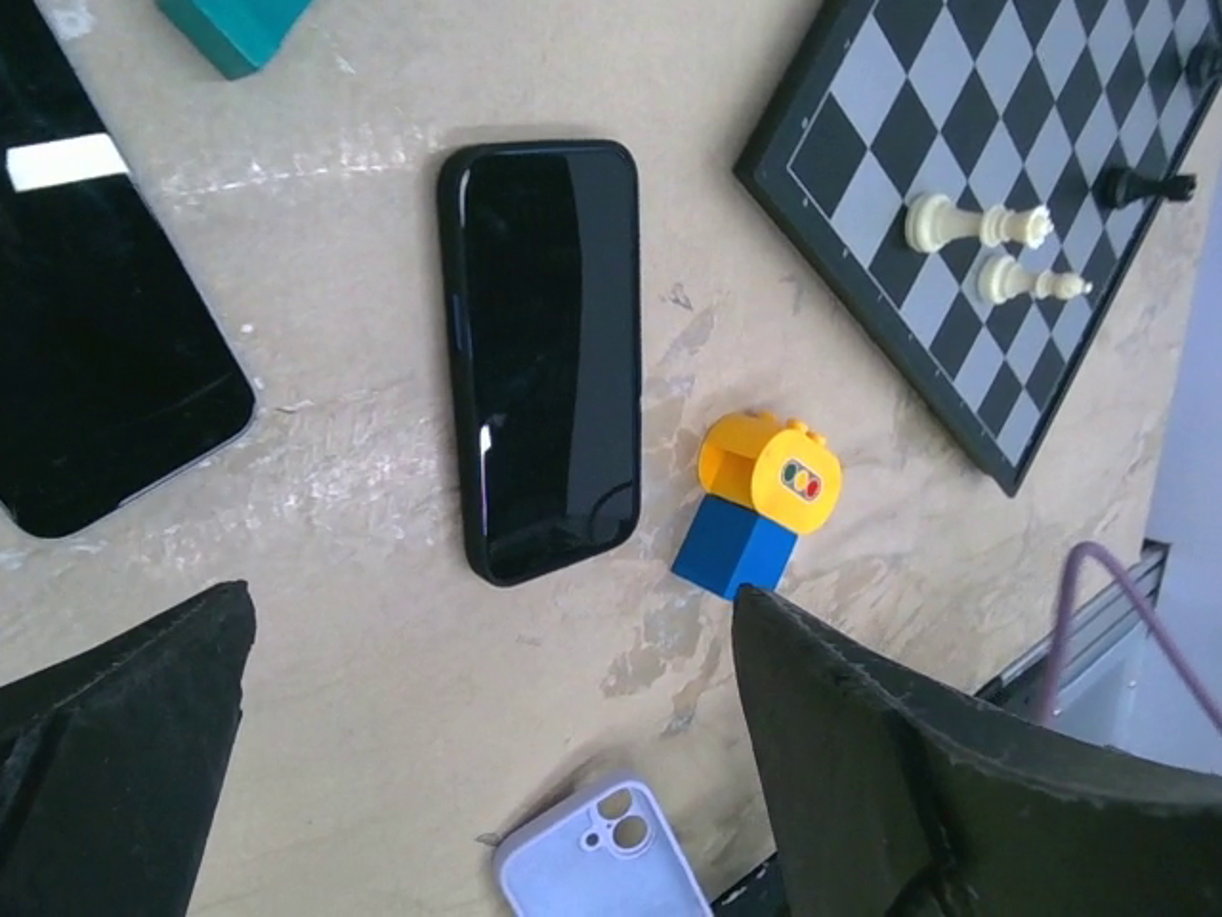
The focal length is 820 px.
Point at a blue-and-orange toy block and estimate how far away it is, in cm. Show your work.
Position in the image: (734, 554)
Edge pixels: (690, 532), (781, 574)
Span in pixels = √((781 - 690)² + (574 - 532)²) = 100 px
Physical span ≈ 4.3 cm
Depth = focal length × physical span / span in pixels = 820 × 4.3 / 100 = 35.3 cm
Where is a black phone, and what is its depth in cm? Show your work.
Position in the image: (537, 199)
Edge pixels: (534, 144), (561, 567)
Span in pixels = √((561 - 534)² + (567 - 144)²) = 424 px
Physical span ≈ 14.9 cm
Depth = focal length × physical span / span in pixels = 820 × 14.9 / 424 = 28.8 cm
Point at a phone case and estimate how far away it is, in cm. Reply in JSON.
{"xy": [592, 860], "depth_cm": 38.4}
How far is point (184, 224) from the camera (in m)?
0.217
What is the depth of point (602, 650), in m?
0.354
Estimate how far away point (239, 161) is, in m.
0.220
